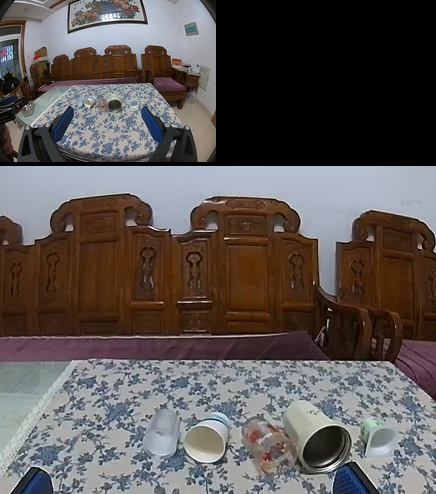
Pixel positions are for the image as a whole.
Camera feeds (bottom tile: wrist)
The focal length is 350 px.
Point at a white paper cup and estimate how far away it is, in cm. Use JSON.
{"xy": [206, 437], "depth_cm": 57.4}
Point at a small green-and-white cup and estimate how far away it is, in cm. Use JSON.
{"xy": [378, 437], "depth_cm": 58.6}
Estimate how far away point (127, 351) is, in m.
1.426
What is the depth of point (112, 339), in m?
1.567
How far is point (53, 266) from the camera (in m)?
1.618
